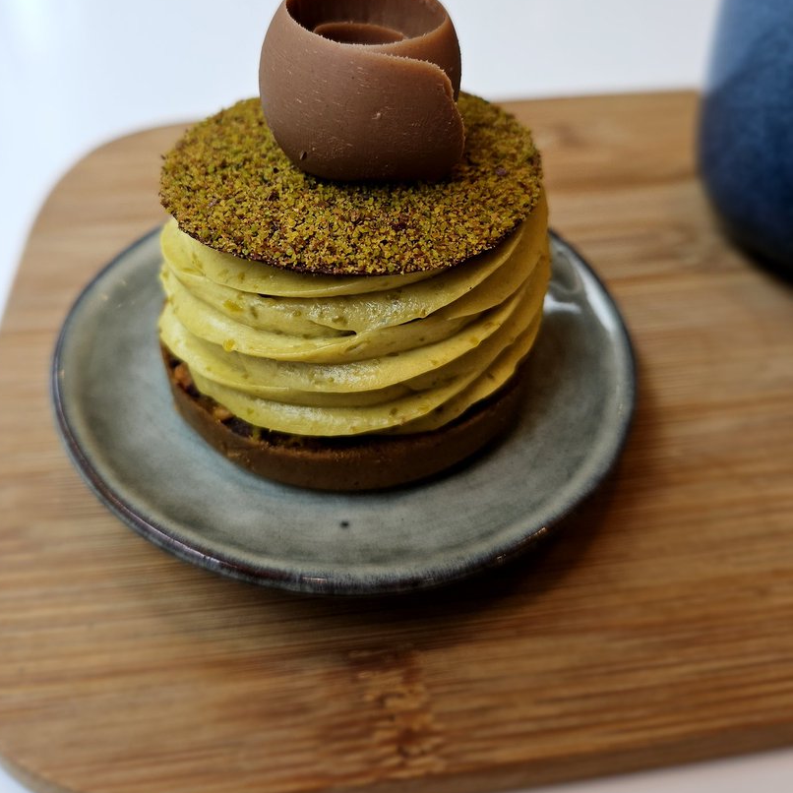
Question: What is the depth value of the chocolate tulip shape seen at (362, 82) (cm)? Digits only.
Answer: 27

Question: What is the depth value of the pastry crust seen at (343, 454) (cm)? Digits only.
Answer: 27

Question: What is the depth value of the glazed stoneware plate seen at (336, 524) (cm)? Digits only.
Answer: 27

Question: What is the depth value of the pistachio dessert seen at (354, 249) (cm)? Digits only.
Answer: 26

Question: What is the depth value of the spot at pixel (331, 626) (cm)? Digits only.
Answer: 26

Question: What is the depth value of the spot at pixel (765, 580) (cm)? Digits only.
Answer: 28

